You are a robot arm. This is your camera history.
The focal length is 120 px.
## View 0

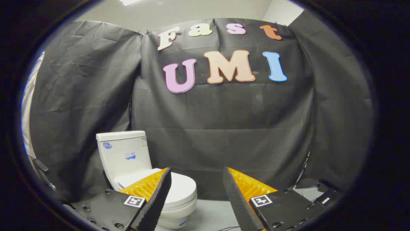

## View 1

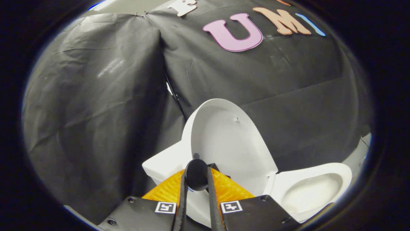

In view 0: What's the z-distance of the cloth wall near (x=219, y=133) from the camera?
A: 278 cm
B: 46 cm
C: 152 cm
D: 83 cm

D: 83 cm

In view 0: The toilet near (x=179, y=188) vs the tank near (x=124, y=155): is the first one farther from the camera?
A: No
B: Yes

A: No

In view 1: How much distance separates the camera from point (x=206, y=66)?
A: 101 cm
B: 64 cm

B: 64 cm

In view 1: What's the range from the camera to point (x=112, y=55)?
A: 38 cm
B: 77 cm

A: 38 cm

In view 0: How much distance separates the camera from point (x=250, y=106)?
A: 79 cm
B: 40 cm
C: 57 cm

A: 79 cm

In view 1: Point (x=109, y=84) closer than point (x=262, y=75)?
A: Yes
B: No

A: Yes

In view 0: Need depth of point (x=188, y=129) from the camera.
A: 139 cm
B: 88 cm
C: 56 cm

B: 88 cm

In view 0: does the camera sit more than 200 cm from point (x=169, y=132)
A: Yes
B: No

B: No

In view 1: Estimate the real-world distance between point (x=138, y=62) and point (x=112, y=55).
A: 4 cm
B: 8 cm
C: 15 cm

C: 15 cm

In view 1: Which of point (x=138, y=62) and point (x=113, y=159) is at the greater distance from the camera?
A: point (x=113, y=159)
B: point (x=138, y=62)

B: point (x=138, y=62)

